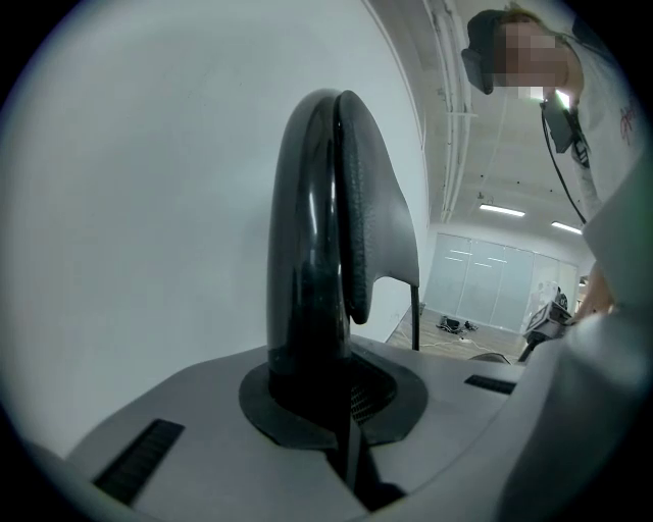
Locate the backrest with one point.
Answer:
[328,255]

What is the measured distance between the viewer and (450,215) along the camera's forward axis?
344.5 cm

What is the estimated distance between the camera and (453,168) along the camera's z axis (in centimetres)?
185.5

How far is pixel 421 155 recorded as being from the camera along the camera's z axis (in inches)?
51.91

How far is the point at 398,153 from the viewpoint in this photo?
62.8 cm

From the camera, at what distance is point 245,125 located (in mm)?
133

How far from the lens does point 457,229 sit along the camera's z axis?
3.675 meters

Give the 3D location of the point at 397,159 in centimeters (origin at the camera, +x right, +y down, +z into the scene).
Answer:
(34.1, -49.1, 62.8)

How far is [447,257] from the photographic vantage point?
3.827 m

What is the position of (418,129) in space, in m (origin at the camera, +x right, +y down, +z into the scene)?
(0.865, -1.234, 1.058)

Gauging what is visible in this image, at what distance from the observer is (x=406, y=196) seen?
0.892 m
